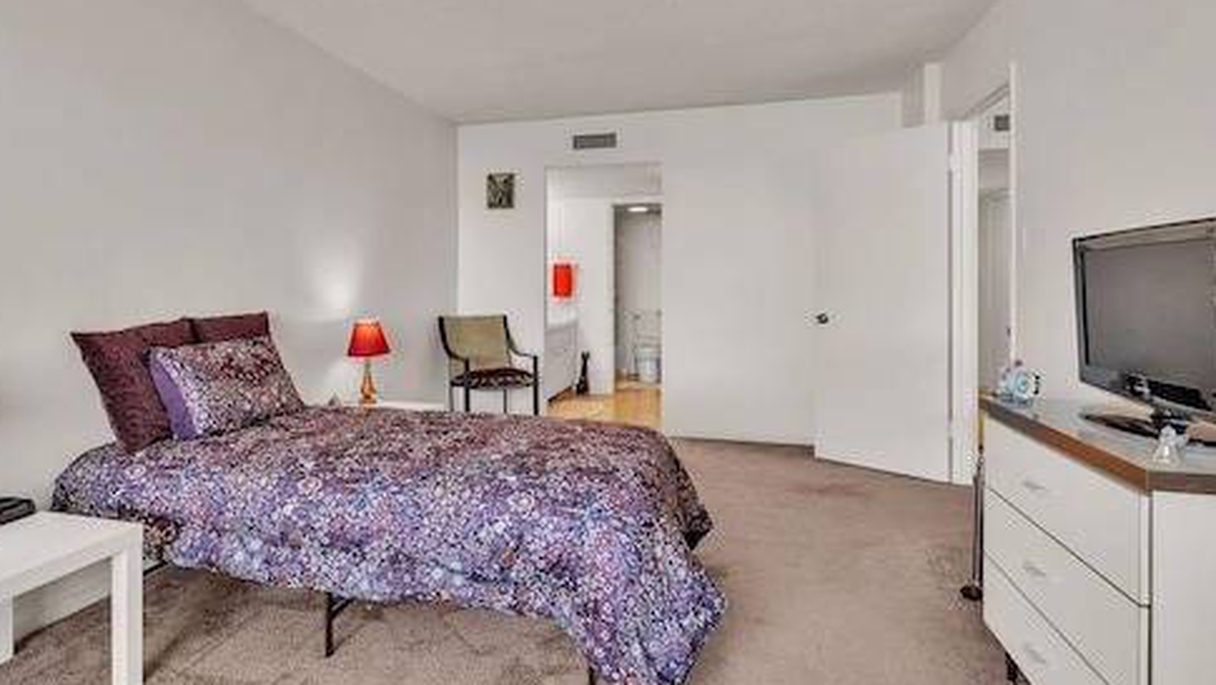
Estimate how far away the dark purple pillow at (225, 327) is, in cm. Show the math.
Endpoints: (191, 330), (270, 323)
Actual size ≈ 35.8 cm
Size in pixels = √((270 − 191)² + (330 − 323)²) = 79 px
Focal length ≈ 700 px
Distance = focal length × actual size ÷ size in pixels = 700 × 35.8 ÷ 79 = 317.2 cm
